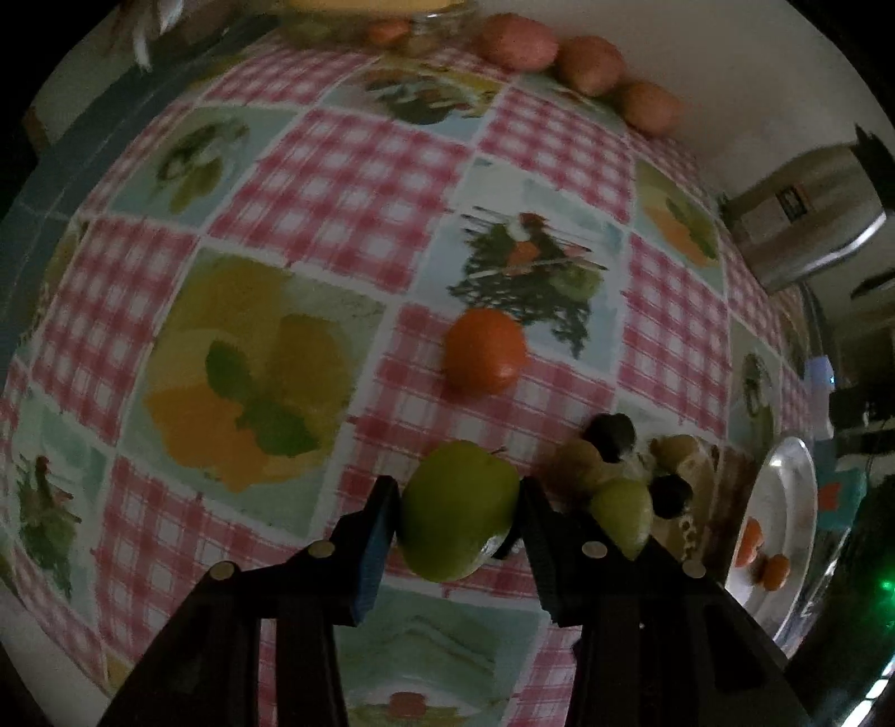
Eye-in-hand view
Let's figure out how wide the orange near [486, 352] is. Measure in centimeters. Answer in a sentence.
The span of the orange near [486, 352] from edge to edge is 3.6 centimeters.
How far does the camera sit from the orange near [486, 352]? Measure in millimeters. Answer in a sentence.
Looking through the camera, the orange near [486, 352] is about 136 millimeters away.
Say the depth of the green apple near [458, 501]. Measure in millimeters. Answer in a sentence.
Along the camera's viewing axis, the green apple near [458, 501] is 104 millimeters out.
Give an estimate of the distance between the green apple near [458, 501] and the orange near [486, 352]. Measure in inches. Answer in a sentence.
A straight line from the green apple near [458, 501] to the orange near [486, 352] would be 2.4 inches long.
